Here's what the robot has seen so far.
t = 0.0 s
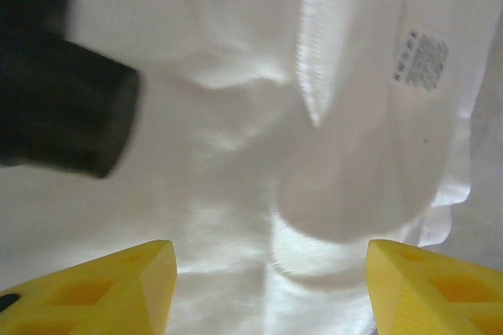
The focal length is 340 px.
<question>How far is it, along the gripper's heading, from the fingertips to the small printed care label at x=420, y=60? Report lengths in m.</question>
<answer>Around 0.102 meters to go.</answer>
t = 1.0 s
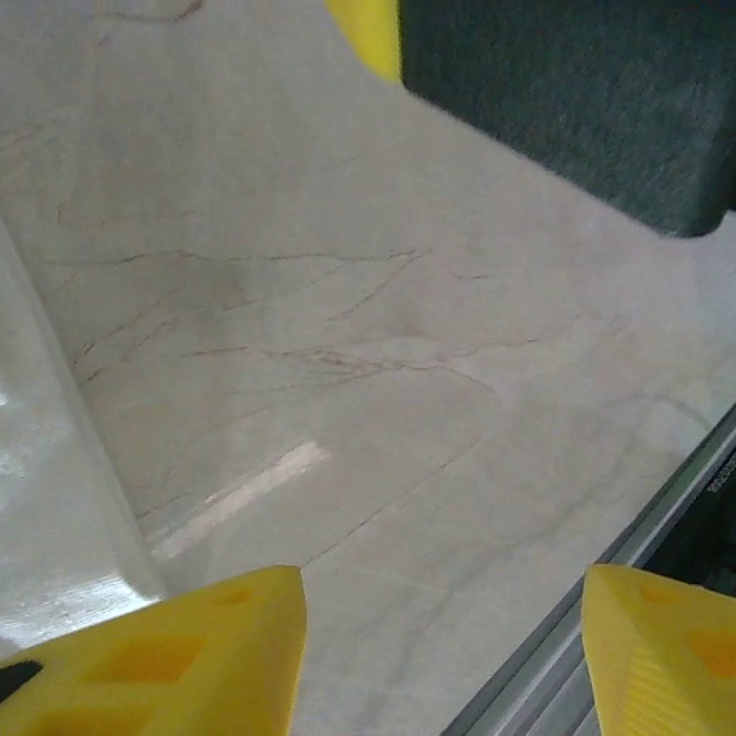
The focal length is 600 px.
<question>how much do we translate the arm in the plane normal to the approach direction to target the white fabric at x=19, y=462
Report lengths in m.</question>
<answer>Translate 0.086 meters to the left and 0.002 meters up.</answer>
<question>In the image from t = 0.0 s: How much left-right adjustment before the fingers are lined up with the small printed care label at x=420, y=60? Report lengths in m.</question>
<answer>Looks like 0.078 meters to the right.</answer>
